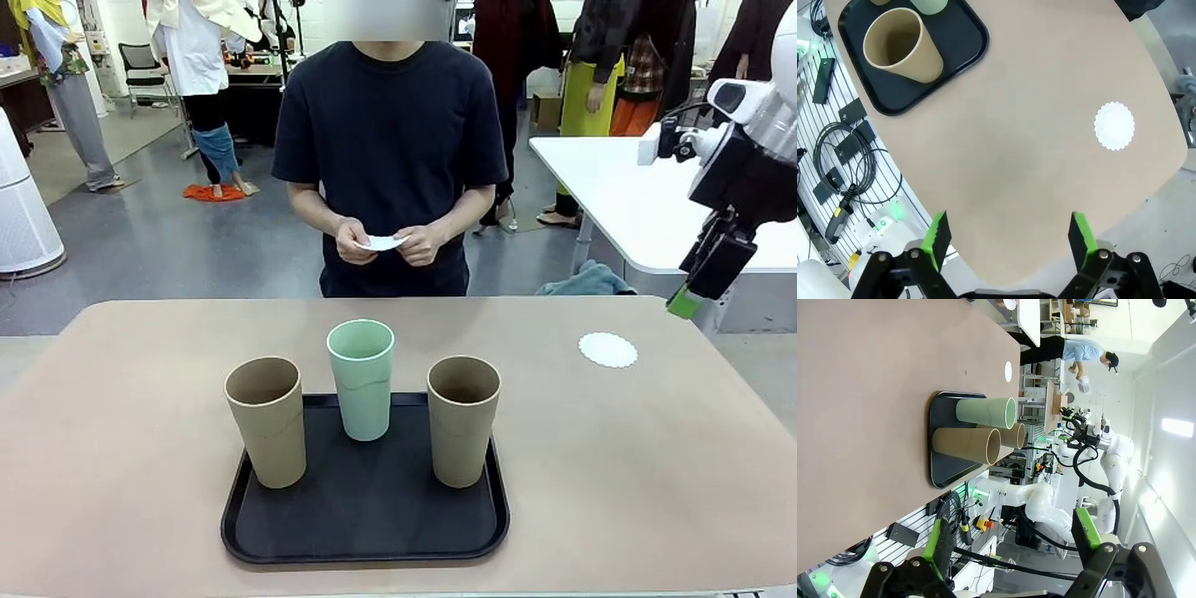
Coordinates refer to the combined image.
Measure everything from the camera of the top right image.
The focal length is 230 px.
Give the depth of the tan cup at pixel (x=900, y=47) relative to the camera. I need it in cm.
33.4 cm
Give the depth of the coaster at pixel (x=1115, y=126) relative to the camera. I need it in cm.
40.7 cm
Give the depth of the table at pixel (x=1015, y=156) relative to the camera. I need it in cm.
41.5 cm
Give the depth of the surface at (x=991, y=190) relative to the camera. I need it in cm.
42.4 cm
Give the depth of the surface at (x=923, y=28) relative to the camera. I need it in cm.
23.4 cm
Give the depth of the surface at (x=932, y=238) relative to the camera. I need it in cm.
11.0 cm
